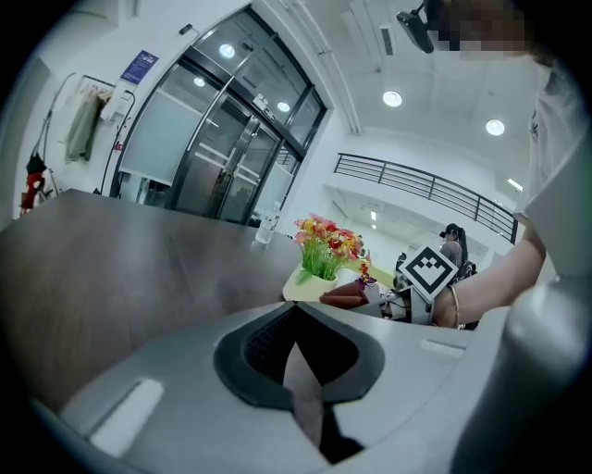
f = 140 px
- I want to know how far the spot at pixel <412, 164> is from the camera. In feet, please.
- About 10.7 ft
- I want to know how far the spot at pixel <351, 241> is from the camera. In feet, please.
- About 0.9 ft
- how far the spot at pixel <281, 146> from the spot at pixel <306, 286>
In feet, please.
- About 11.3 ft
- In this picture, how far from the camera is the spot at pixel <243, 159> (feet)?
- About 8.2 ft
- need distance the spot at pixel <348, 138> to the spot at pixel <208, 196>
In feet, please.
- About 16.6 ft
